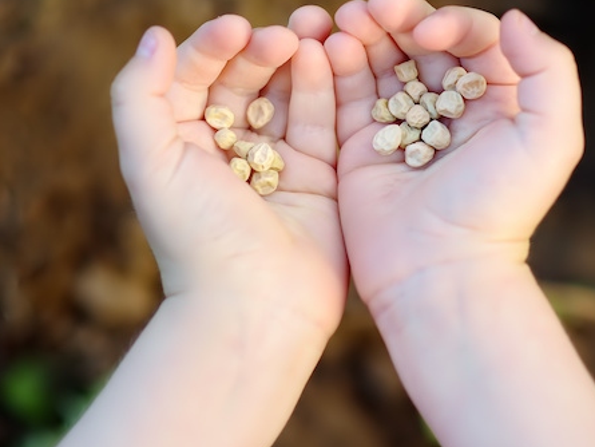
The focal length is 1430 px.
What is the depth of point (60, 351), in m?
0.522
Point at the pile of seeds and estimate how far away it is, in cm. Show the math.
Location: (423, 113)
Endpoints: (377, 151), (469, 71)
Apparent span = √((469 - 377)² + (151 - 71)²) = 122 px
True span ≈ 3.2 cm
Distance from the camera = focal length × true span / apparent span = 1430 × 3.2 / 122 = 37.5 cm
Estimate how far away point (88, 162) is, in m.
0.531
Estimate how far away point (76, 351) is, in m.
0.521
